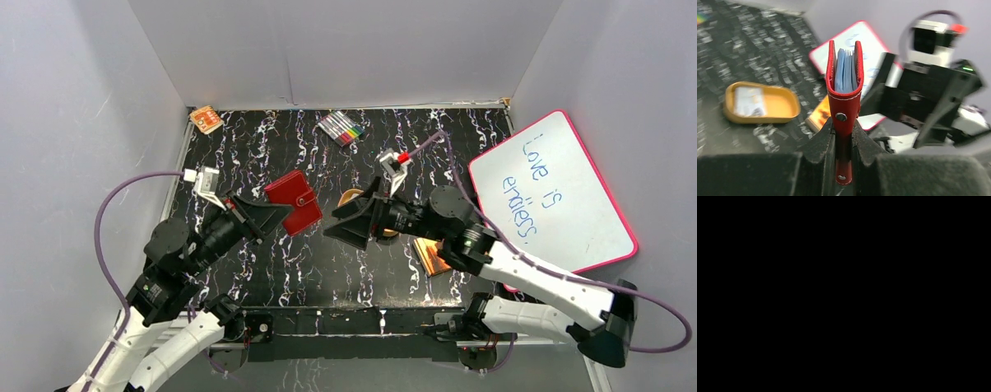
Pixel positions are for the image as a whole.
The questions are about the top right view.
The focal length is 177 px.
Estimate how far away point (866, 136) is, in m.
0.099
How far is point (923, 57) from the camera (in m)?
0.269
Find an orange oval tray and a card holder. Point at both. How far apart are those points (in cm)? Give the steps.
Orange oval tray: at (784, 107), depth ≈ 55.5 cm
Card holder: at (844, 102), depth ≈ 9.5 cm
Difference in the image plane ≈ 19.4 cm
Depth difference = 55.5 - 9.5 = 46.0 cm
Distance = sqrt(difference in the image plane^2 + depth difference^2) = sqrt(19.4^2 + 46.0^2) = 49.9 cm
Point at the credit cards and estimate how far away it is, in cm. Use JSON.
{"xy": [750, 101], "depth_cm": 45.3}
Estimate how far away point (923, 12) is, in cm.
70.1
